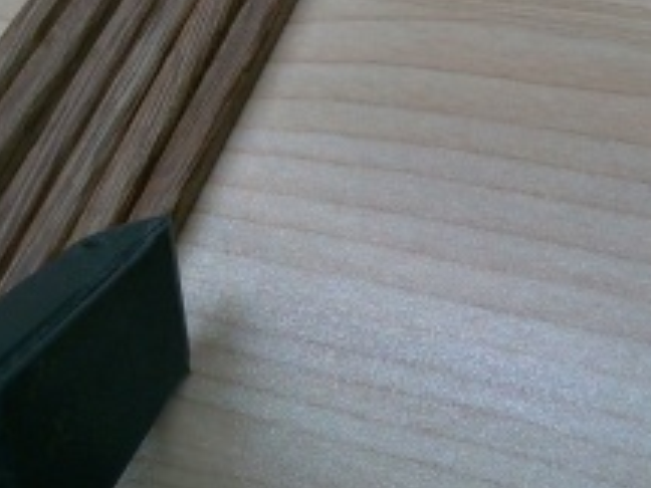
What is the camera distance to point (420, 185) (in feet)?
0.359

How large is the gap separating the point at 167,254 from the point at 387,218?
0.129ft

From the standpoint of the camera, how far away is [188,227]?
113 millimetres

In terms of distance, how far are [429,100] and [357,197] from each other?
23mm

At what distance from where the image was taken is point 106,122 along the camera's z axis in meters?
0.116

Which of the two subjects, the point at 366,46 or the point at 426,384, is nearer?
the point at 426,384

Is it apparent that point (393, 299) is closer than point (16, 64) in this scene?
Yes

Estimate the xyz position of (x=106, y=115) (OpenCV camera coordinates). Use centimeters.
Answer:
(-3.6, -2.2, 11.7)

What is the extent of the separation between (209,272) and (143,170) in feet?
0.066

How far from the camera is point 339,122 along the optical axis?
0.117 metres

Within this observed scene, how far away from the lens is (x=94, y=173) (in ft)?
0.371

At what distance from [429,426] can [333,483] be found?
1.5cm

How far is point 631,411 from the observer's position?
0.090m

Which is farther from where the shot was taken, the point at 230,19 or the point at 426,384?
the point at 230,19

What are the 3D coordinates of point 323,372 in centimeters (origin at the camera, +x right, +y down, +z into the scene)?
(0.0, 1.9, 10.0)

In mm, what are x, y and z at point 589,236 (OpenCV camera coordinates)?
(43, -1, 101)

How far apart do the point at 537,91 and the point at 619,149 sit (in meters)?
0.018

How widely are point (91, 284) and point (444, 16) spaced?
8.4cm

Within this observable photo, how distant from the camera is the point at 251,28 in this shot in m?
0.120

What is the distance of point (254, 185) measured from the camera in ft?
0.374

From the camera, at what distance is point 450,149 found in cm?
11.1
